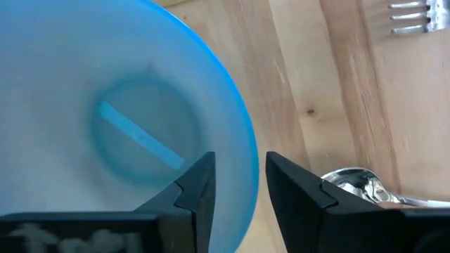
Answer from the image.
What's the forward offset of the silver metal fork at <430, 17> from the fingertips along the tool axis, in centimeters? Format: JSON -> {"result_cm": 5.7}
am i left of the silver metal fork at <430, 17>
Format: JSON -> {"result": true}
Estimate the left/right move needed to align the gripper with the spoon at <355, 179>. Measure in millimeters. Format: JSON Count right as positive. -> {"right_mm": 80}
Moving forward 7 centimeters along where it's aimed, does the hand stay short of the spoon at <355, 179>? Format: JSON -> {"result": false}
